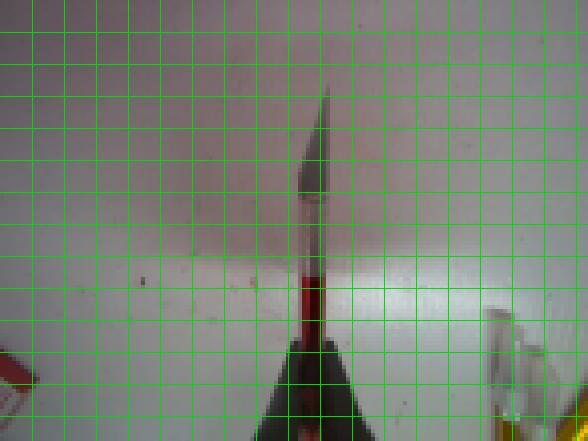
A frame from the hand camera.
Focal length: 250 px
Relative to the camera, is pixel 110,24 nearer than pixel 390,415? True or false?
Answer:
true
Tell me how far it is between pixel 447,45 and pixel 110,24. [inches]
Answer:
roughly 6 inches
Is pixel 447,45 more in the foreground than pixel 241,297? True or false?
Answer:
true
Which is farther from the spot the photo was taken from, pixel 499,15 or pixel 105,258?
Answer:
pixel 105,258
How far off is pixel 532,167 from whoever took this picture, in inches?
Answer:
roughly 4 inches
